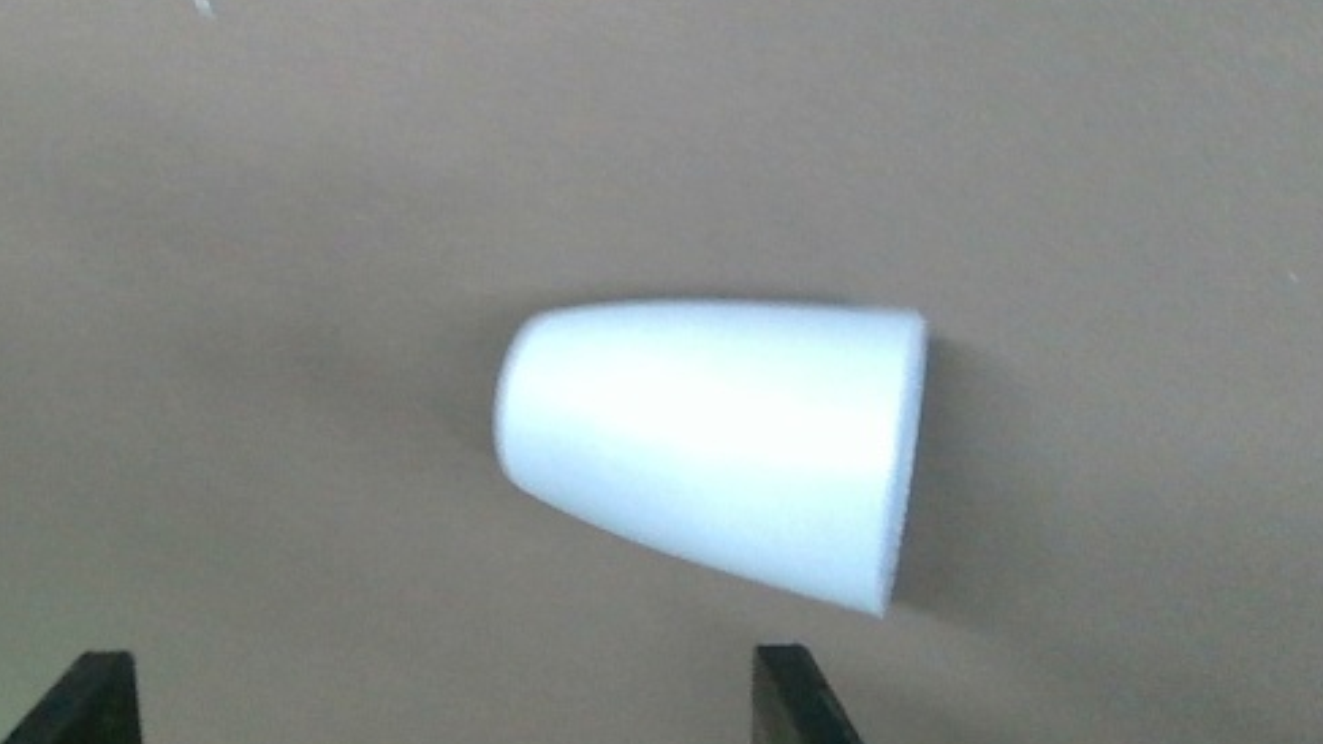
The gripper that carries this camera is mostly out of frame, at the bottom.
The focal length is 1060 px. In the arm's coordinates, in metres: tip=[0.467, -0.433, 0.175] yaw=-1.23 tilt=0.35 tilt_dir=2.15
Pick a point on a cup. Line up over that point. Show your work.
Cup: pixel (723, 443)
Spot straight below the gripper: (643, 465)
Gap right in the picture ≈ 0.022 m
Gap up in the picture ≈ 0.009 m
Picture right, in the arm's axes = (cos(yaw), sin(yaw)) = (cos(-1.23), sin(-1.23)) = (0.334, -0.942)
Picture up, in the arm's axes = (-sin(yaw), cos(yaw)) = (0.942, 0.334)
Move = gap right × picture right + gap up × picture up = 0.022 × (0.334, -0.942) + 0.009 × (0.942, 0.334) = (0.016, -0.018) m
Goal = tip + move = (0.467, -0.433) + (0.016, -0.018) = (0.483, -0.451) m
Length of the move = √(0.016² + (-0.018)²) = 0.024 m
Already lined up (within 0.02 m)? 0.024 ≥ 0.02, so no
